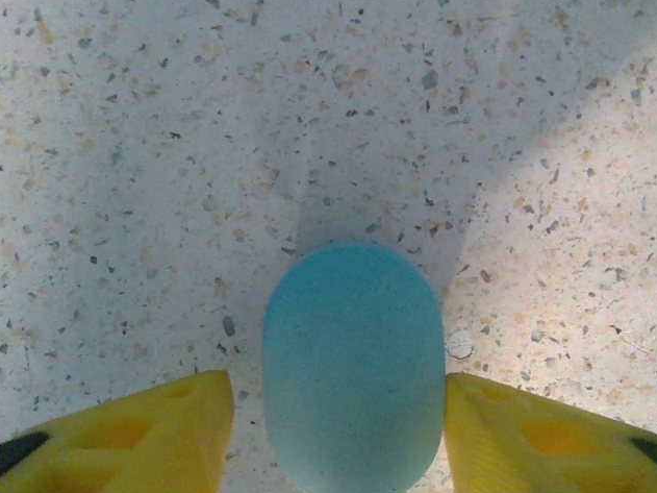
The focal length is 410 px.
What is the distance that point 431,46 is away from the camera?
0.106m

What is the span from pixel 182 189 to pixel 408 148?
6.2 cm

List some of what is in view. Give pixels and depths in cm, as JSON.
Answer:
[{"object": "blue case", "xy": [353, 366], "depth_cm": 8.6}]

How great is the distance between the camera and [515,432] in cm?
6.5

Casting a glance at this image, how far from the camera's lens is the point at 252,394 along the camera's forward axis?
0.373 feet

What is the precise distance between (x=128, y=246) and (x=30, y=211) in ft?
0.095

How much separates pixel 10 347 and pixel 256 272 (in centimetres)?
7.4

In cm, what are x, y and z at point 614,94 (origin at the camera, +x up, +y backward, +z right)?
(4.0, -10.6, 7.6)

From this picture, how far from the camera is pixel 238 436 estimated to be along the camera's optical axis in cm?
11.4

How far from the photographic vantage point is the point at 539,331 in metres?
0.111

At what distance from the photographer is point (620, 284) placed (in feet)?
0.359

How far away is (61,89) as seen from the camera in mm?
108

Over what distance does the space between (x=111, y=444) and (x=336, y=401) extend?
0.043m

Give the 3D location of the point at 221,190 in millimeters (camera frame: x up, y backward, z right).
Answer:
(15, -110, -29)

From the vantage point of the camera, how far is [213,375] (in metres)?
0.086
